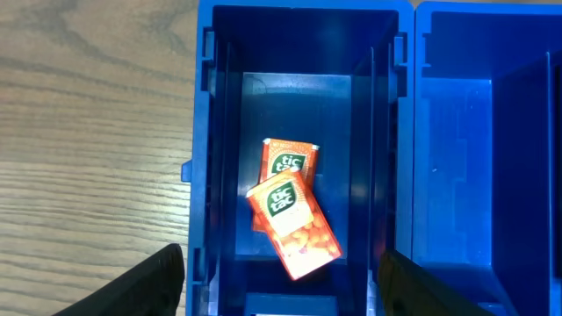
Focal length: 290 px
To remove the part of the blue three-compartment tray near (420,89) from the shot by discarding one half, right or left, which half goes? right
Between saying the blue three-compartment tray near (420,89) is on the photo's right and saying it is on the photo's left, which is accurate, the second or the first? the first
